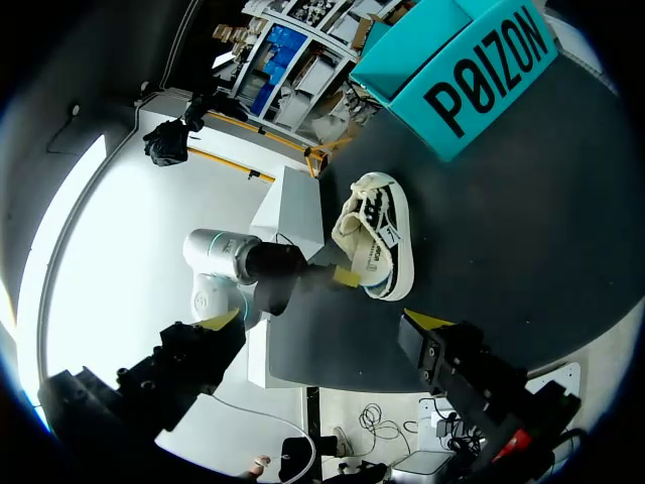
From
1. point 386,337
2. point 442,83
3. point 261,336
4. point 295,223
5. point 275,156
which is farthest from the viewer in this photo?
point 275,156

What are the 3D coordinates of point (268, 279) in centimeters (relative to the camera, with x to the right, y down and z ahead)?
(-8.3, 6.0, 31.3)

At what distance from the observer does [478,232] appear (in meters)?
0.235

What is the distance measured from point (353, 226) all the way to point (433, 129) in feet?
0.675

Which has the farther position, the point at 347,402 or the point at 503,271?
the point at 347,402

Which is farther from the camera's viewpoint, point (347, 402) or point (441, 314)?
point (347, 402)

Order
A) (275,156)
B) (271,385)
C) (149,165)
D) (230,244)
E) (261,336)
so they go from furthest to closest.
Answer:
(275,156) > (149,165) > (261,336) > (271,385) > (230,244)

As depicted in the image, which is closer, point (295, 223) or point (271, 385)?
point (295, 223)

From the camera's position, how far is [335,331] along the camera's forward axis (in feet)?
1.455

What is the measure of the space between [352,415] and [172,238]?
1.926 metres

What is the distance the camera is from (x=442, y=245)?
28.3 cm

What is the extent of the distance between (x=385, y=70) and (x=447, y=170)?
0.316 meters

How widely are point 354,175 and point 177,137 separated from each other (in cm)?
142.3

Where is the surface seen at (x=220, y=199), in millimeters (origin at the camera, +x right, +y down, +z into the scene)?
(-928, -371, 1729)

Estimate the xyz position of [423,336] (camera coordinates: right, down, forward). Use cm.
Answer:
(4.1, 3.9, 7.4)

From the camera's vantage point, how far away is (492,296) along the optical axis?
7.66 inches

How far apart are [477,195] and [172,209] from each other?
6.348 feet

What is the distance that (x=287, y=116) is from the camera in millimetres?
2145

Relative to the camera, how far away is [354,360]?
14.29 inches

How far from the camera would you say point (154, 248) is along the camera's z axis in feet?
4.181

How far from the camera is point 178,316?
48.29 inches

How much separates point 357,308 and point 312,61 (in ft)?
7.491

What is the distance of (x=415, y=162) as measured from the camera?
1.221 ft
